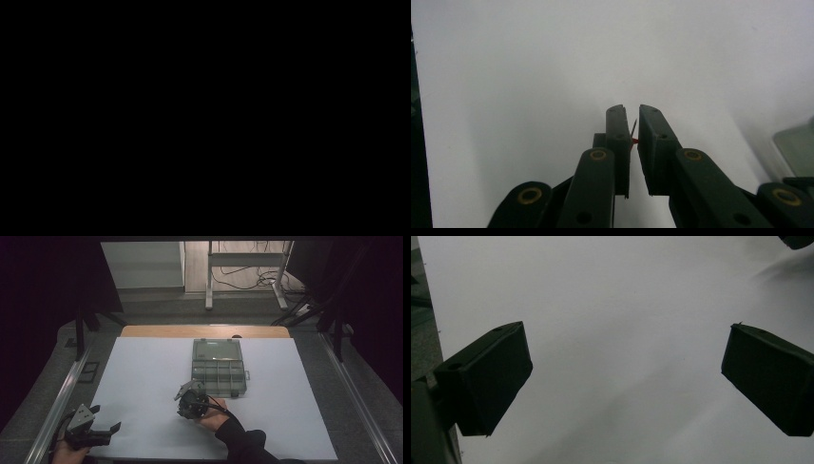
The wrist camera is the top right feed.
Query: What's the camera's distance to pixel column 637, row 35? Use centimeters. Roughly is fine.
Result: Roughly 16 centimeters from the viewpoint.
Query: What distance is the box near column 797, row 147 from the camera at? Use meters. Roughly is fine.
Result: Approximately 0.12 meters.
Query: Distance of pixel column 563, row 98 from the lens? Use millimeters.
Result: It's 145 millimeters away.
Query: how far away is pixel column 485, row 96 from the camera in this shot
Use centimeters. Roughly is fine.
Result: 15 centimeters, roughly.
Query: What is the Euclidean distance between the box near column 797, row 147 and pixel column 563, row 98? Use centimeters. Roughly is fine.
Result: Around 15 centimeters, point to point.
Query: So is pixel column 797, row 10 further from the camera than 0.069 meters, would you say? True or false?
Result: true
